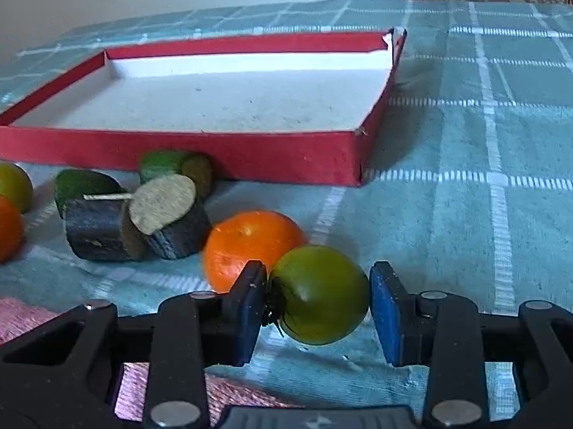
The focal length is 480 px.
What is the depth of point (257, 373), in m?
0.16
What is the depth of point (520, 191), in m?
0.25
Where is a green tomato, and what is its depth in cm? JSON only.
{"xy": [323, 287], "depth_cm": 13.2}
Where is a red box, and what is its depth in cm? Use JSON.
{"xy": [277, 109], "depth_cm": 37.4}
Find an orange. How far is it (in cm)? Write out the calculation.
Pixel: (252, 235)
Edges: (204, 266), (294, 222)
Size in the image = sqrt((294 - 204)**2 + (266 - 222)**2) = 100 px
True size ~ 4.2 cm
Distance from the camera = focal length * true size / size in the image = 480 * 4.2 / 100 = 20.2 cm
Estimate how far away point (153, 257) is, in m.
0.23
